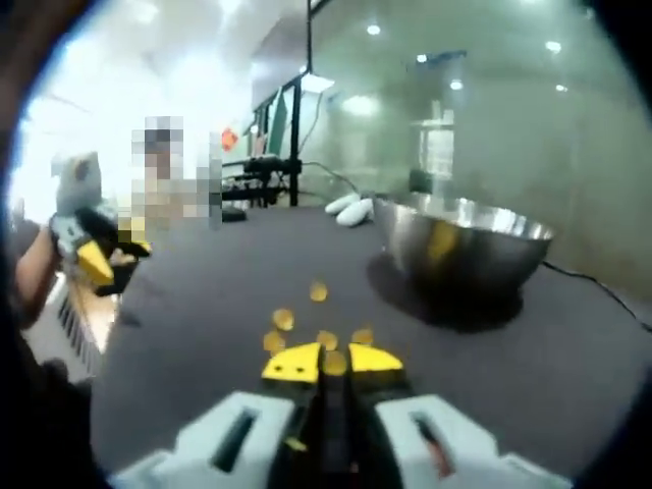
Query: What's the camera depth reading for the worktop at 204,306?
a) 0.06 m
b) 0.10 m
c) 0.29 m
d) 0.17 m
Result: d)
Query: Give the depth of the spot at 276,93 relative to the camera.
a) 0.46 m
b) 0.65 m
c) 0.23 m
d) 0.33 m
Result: b)
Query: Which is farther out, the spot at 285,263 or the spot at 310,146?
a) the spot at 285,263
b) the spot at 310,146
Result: b)
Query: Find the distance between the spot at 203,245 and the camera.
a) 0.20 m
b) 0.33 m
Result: b)
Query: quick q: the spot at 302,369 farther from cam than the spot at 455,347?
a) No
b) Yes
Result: a)
